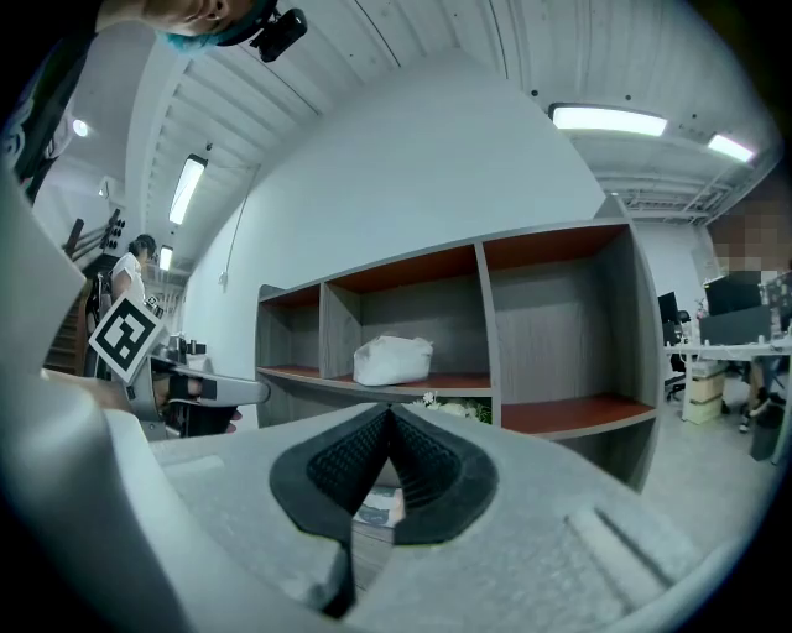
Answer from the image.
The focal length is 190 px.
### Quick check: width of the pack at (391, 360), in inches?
3.1 inches.

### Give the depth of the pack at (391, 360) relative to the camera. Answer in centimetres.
29.0 centimetres.

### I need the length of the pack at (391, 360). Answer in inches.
5.0 inches.

